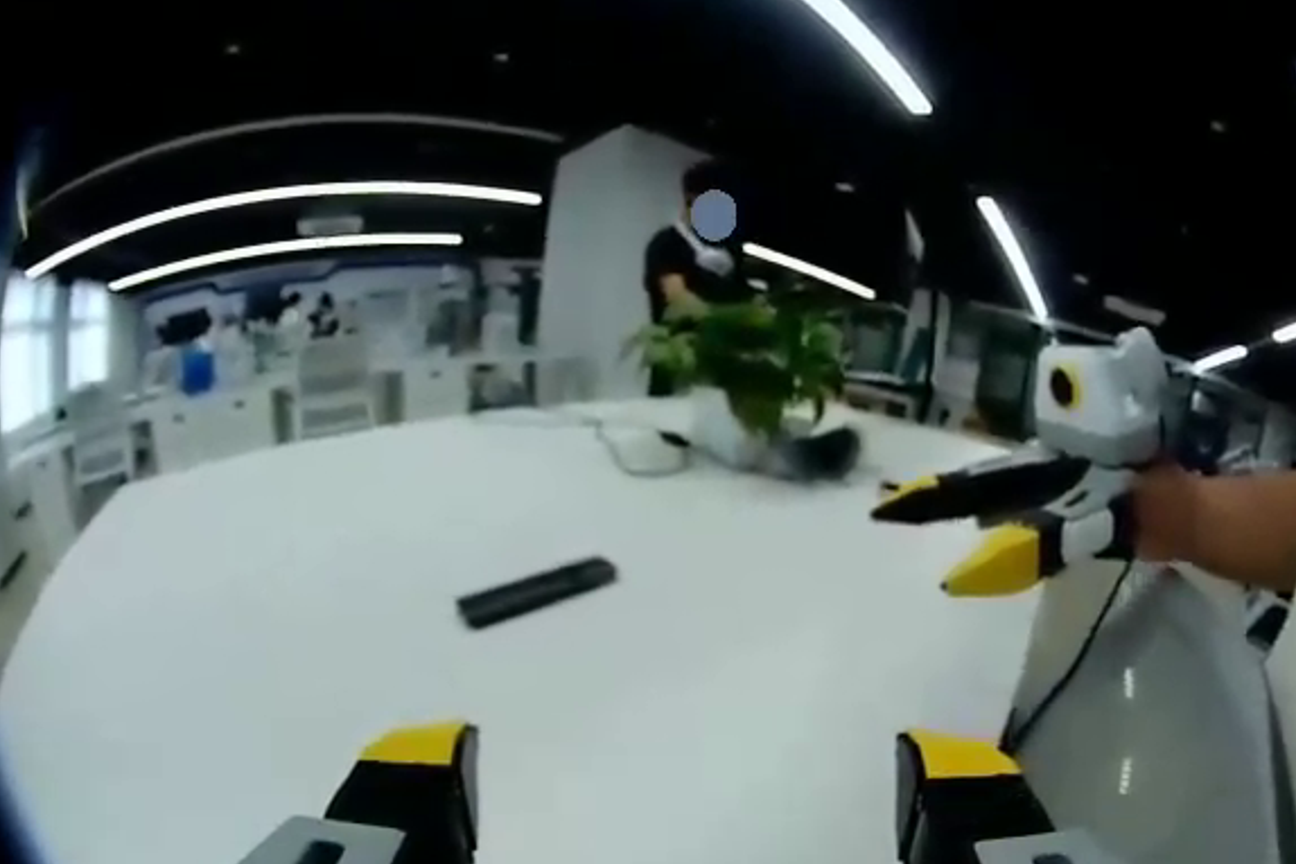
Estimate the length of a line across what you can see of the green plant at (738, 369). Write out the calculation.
Real span ≈ 28.1 cm
Endpoints: (674, 380), (840, 354)
Span in the image = √((840 − 674)² + (380 − 354)²) = 168 px
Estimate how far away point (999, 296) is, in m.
2.966
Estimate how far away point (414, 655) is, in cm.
30.0
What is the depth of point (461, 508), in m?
0.561
